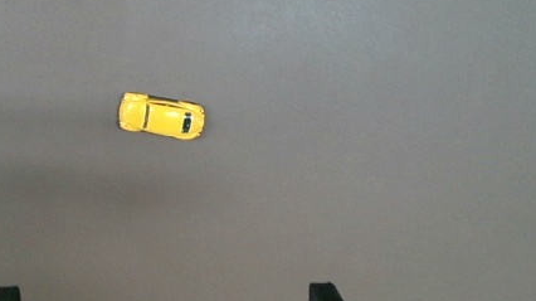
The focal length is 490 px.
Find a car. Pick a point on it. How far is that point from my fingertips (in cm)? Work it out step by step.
Where the fingertips would meet: pixel (167, 291), depth ≈ 16.4 cm
Car: pixel (178, 119), depth ≈ 59.5 cm
Ahead = object depth - fingertip depth = 59.5 - 16.4 = 43.1 cm
Right of the fingertips ≈ -1.5 cm
Down from the fingertips ≈ -5.4 cm
Straight-line distance = √(ahead² + right² + down²) = √(43.1² + (-1.5)² + (-5.4)²) = 43.5 cm
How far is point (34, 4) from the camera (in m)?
0.62
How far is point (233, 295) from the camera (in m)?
0.66
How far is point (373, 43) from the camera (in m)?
0.61
